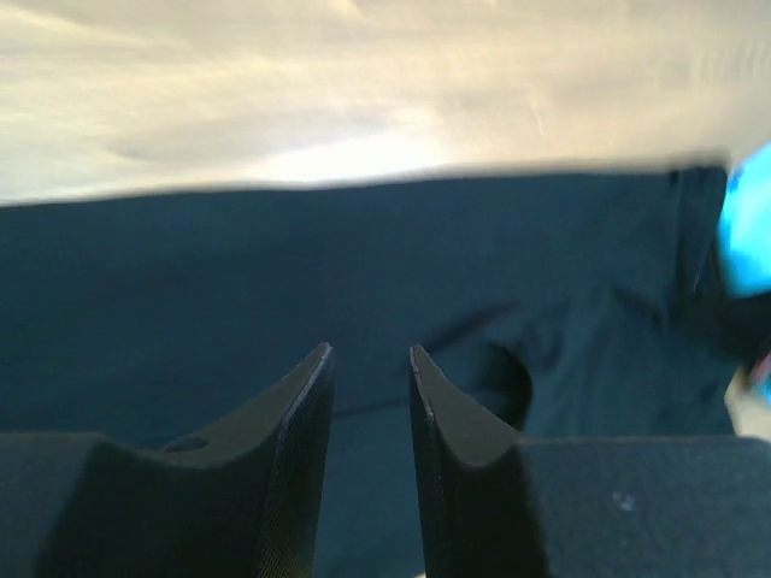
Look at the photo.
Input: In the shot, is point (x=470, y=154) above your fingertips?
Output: Yes.
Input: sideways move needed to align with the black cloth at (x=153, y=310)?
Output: To line the gripper up with the black cloth at (x=153, y=310), it needs to move 108 mm left.
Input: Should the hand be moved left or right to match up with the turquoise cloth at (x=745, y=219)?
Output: In this image, the turquoise cloth at (x=745, y=219) sits on the gripper's right.
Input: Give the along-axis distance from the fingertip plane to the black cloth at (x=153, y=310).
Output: The approach-axis offset between the TCP and the black cloth at (x=153, y=310) is 60 mm.
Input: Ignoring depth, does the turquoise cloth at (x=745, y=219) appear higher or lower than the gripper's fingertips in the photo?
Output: In the photo, the turquoise cloth at (x=745, y=219) appears higher than the gripper's fingertips.
